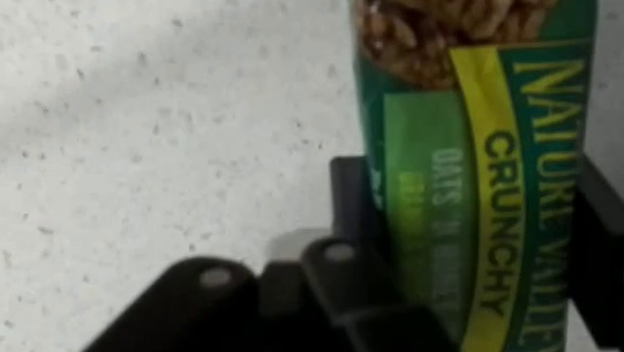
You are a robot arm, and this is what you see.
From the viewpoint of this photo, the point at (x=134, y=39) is 9 in away.
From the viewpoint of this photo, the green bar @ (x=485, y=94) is 5 in away.
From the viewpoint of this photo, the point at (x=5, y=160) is 10 in away.
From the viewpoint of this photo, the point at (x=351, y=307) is 4 in away.
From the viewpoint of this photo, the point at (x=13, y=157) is 10 in away.
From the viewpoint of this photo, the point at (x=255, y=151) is 10 in away.
